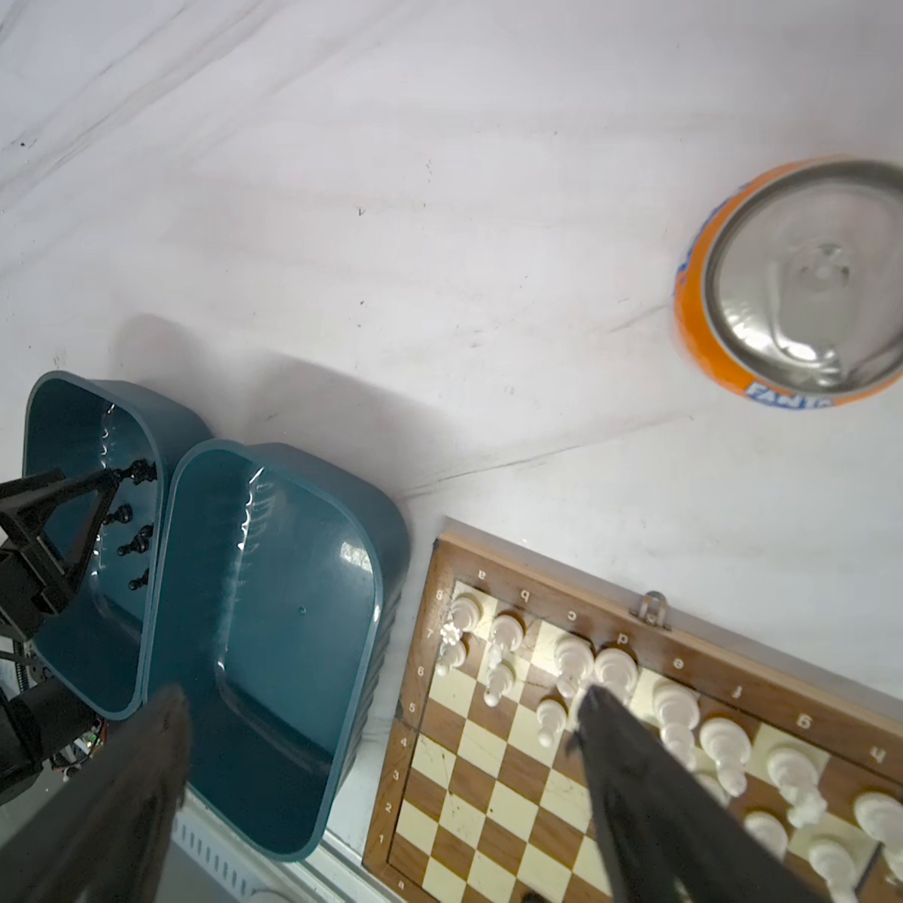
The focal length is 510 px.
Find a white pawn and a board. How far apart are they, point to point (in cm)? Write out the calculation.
White pawn: pixel (725, 744), depth ≈ 23.4 cm
Board: pixel (480, 829), depth ≈ 30.9 cm
Difference across the image ≈ 13.6 cm
Depth difference = 30.9 - 23.4 = 7.5 cm
Total distance = √(difference across the image² + depth difference²) = √(13.6² + 7.5²) = 15.5 cm
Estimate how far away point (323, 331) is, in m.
0.341
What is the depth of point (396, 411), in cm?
32.2
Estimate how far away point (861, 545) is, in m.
0.221
